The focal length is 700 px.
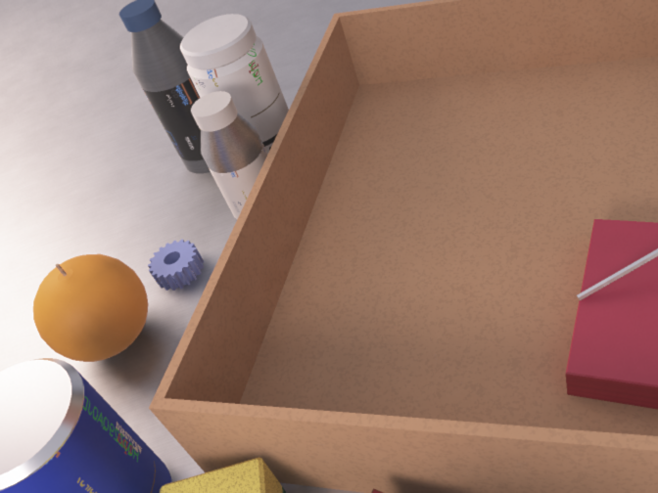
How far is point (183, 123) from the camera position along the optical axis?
0.602m

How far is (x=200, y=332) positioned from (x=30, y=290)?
25.8 cm

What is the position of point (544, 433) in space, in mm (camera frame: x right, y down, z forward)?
(92, 80, 297)

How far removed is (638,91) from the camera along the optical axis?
0.545 meters

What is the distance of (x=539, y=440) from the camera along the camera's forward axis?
29.5 cm

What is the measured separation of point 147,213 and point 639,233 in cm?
40.4

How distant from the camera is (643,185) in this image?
475mm

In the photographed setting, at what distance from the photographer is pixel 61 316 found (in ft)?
1.521

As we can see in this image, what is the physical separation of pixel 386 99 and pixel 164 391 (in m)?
0.365

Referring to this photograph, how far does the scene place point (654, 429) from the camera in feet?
1.172

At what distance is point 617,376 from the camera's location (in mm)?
359

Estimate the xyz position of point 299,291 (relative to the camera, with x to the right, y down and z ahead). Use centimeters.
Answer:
(-2.1, 3.2, 49.8)

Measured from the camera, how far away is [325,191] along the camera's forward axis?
569 millimetres

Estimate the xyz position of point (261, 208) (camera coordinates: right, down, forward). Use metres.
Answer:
(-0.046, -0.026, 0.477)

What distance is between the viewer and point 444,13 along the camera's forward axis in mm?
589

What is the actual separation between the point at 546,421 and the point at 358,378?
0.377ft

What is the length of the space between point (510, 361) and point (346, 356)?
103mm
